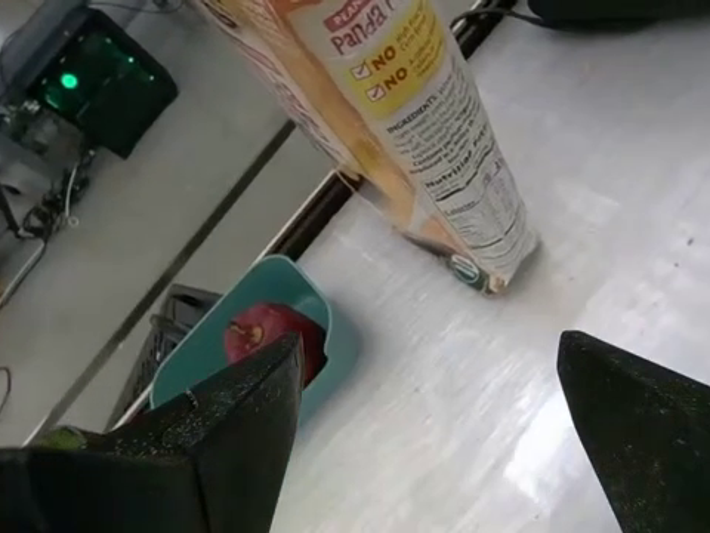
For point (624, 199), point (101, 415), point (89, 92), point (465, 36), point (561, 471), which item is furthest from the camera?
point (89, 92)

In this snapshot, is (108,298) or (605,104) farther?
(108,298)

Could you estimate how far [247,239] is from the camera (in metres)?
1.730

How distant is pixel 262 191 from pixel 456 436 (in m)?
1.579

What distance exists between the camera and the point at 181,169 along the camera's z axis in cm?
213.6

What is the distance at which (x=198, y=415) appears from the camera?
6.8 cm

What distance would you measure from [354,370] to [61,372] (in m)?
2.030

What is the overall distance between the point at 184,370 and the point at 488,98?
1.145ft

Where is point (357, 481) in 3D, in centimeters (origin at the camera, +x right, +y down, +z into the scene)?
(0.2, 15.5, 34.3)

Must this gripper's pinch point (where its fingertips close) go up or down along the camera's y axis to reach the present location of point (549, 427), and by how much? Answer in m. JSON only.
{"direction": "down", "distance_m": 0.082}

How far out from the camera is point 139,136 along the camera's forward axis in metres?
2.445

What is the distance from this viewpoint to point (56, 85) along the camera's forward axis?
2.214 metres

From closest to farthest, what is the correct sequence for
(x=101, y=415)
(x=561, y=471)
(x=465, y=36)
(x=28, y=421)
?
(x=561, y=471), (x=465, y=36), (x=101, y=415), (x=28, y=421)

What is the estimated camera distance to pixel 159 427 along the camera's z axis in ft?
0.214

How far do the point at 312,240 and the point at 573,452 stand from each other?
10.98 inches

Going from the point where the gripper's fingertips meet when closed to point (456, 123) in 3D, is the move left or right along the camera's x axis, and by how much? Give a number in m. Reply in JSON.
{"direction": "right", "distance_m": 0.025}

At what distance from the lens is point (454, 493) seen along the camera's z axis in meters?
0.307

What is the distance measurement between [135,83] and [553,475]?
101.22 inches

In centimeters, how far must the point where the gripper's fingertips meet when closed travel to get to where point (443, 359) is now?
24.8

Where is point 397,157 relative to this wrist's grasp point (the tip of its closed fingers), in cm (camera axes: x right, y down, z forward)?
(0.0, -6.6, 9.4)

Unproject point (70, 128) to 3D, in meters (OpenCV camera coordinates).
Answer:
(-1.466, -0.715, 2.572)

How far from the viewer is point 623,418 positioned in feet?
0.256

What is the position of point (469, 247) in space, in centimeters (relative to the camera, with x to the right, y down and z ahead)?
(6.7, -1.1, 27.5)

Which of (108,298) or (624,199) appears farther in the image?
(108,298)

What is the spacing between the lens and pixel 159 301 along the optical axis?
1851 millimetres

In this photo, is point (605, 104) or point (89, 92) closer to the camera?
point (605, 104)
